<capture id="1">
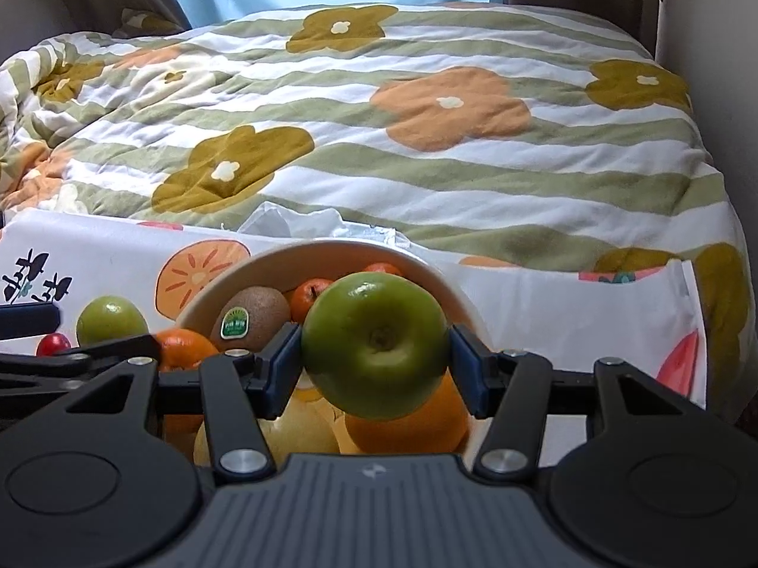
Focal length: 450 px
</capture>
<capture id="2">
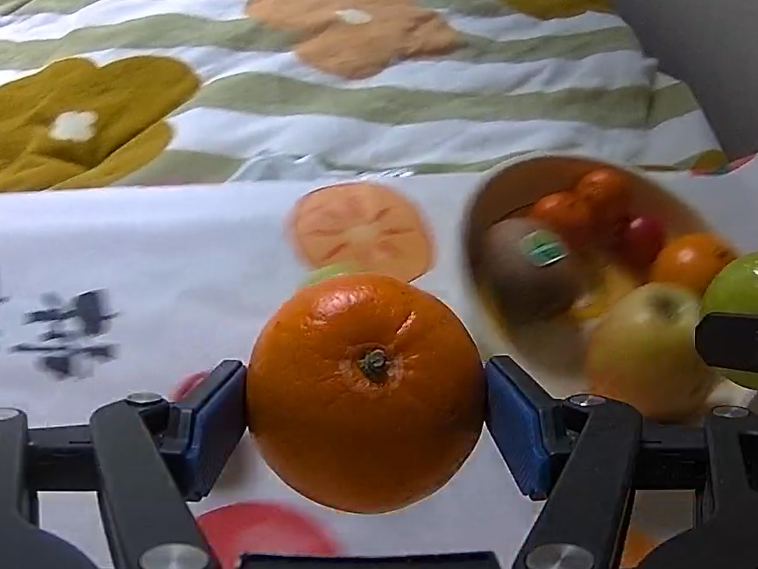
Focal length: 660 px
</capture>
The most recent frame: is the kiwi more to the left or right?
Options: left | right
right
